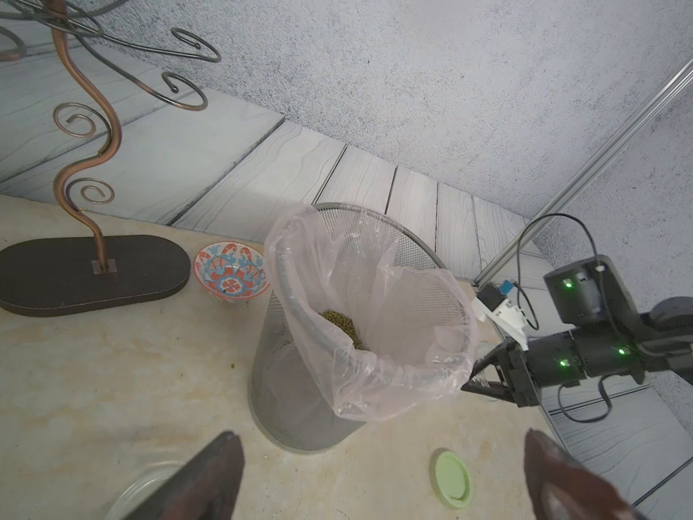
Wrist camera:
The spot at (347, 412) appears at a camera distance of 254 mm.
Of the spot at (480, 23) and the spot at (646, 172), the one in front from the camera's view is the spot at (480, 23).
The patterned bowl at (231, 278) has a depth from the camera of 547 mm.
